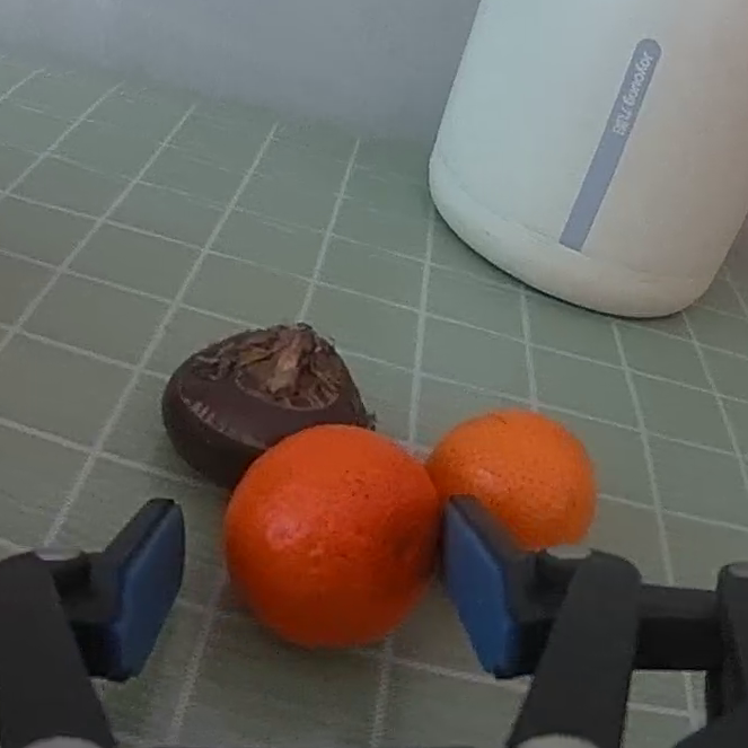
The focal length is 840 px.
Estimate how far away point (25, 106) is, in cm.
32.4
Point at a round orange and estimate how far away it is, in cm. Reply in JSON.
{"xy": [517, 463], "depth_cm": 16.3}
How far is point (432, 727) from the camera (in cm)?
14.8
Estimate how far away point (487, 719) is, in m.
0.15
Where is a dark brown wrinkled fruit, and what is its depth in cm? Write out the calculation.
Position in the image: (261, 387)
Edge pixels: (169, 437), (344, 364)
Size in pixels = sqrt((344 - 169)^2 + (437 - 364)^2) = 190 px
Physical size: about 4.2 cm
Depth = focal length * physical size / size in pixels = 840 * 4.2 / 190 = 18.6 cm
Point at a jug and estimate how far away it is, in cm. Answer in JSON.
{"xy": [649, 25], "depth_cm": 24.0}
